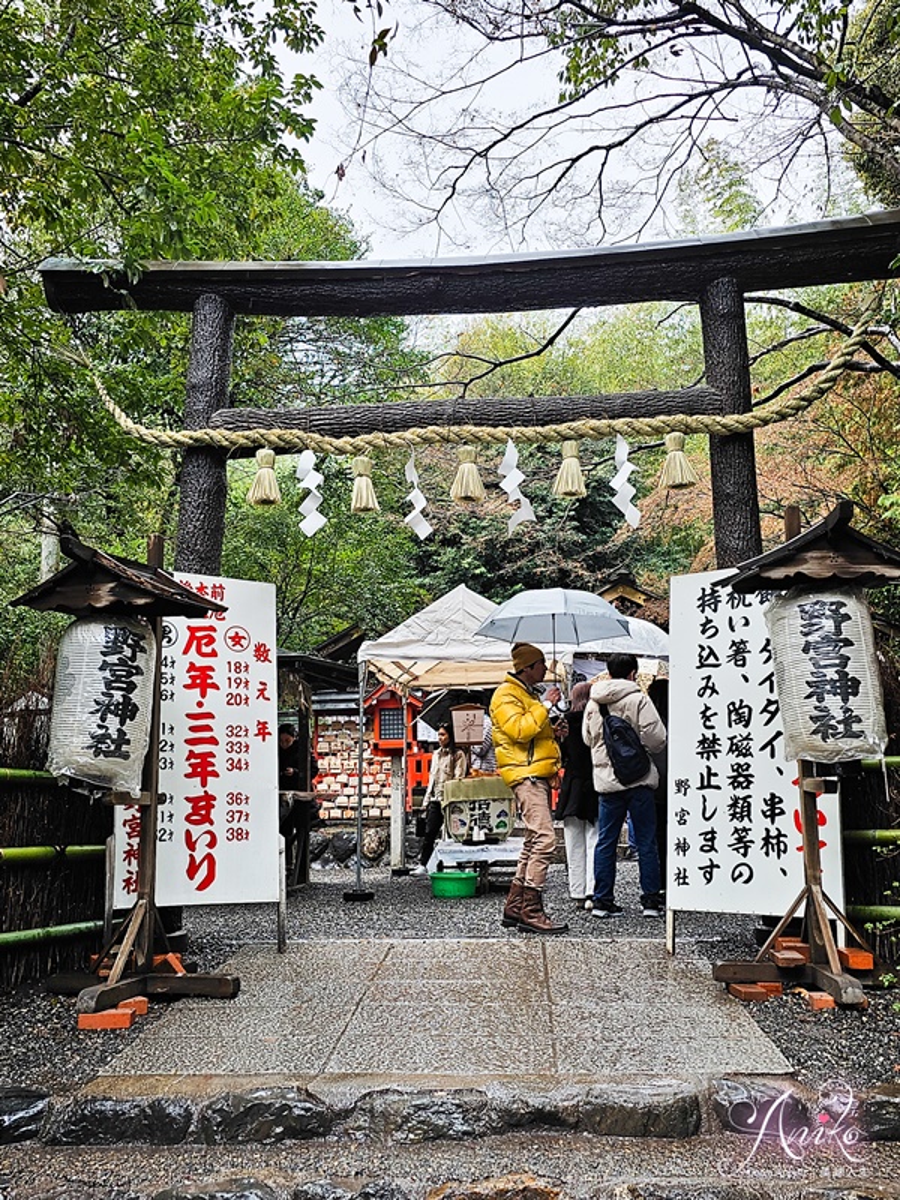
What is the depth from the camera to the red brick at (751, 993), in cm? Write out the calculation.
Opposite edges: (729, 993), (768, 993)
True span across the line of sight ≈ 21.1 cm
Span in the image = 768 − 729 = 39 px
Focal length ≈ 970 px
Depth = focal length × true span / span in the image = 970 × 21.1 / 39 = 524.8 cm
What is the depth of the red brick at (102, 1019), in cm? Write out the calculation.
Opposite edges: (77, 1020), (135, 1018)
True span across the line of sight ≈ 29.0 cm
Span in the image = √((135 − 77)² + (1020 − 1018)²) = 58 px
Depth = focal length × true span / span in the image = 970 × 29.0 / 58 = 485.0 cm
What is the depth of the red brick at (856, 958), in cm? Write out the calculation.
Opposite edges: (839, 958), (874, 958)
True span across the line of sight ≈ 18.8 cm
Span in the image = 874 − 839 = 35 px
Depth = focal length × true span / span in the image = 970 × 18.8 / 35 = 521.0 cm
